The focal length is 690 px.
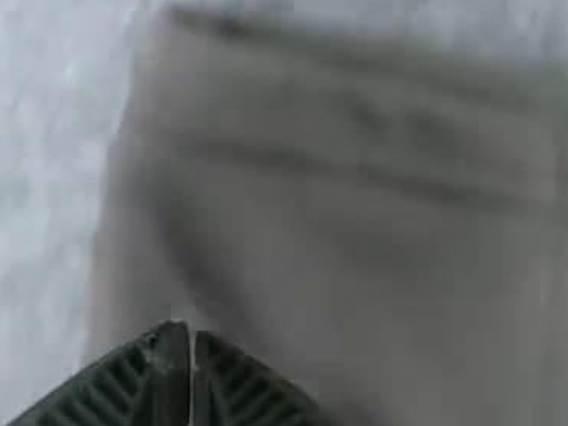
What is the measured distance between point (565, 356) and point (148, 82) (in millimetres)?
121

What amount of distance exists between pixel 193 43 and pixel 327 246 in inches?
2.24

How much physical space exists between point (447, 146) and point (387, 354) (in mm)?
52

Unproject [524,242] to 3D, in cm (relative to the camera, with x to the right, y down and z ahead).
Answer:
(5.9, 0.7, 17.5)

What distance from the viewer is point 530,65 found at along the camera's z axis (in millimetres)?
172

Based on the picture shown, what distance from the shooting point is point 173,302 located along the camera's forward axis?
6.37 inches

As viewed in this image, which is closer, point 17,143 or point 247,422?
point 247,422

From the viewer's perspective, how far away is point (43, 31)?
0.507ft

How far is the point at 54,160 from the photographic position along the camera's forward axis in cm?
15.7

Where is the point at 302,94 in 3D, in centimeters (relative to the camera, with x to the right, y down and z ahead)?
(0.4, -2.8, 16.5)

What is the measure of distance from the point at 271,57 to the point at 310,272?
0.051m

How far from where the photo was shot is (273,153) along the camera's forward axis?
16.4 centimetres

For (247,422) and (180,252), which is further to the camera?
(180,252)

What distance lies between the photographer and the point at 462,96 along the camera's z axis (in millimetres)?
170

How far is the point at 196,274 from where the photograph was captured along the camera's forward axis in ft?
0.532

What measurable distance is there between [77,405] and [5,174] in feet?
0.235

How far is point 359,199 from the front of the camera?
16.8 centimetres

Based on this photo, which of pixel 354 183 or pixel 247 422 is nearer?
pixel 247 422

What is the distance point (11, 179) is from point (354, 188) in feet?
0.263

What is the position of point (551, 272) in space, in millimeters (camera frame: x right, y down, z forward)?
(66, 15, 177)

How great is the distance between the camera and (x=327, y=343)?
0.161 m
